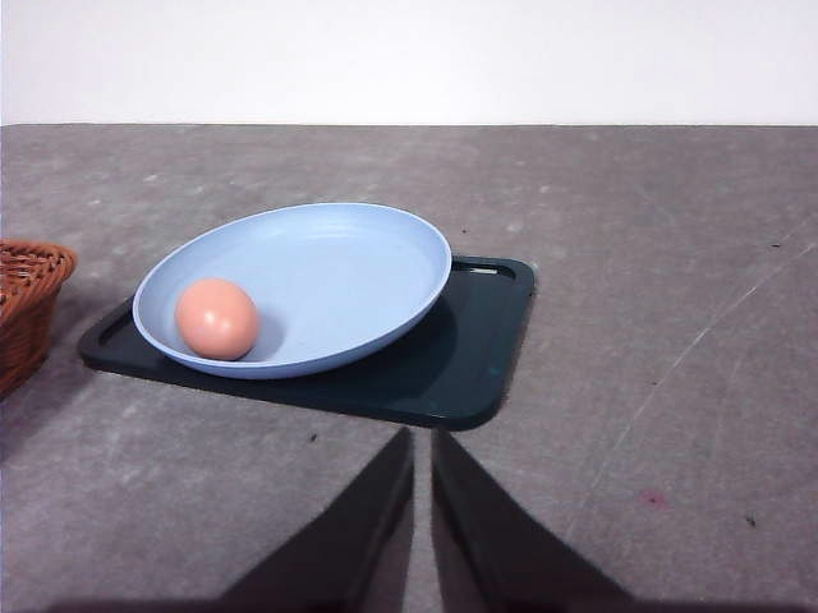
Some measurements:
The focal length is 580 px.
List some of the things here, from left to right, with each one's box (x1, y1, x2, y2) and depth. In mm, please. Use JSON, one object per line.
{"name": "brown wicker basket", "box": [0, 239, 77, 398], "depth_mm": 325}
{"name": "black tray", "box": [79, 257, 534, 429], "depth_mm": 321}
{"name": "light blue oval plate", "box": [133, 203, 451, 379], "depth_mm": 400}
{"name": "orange ball", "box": [175, 278, 259, 360], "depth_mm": 316}

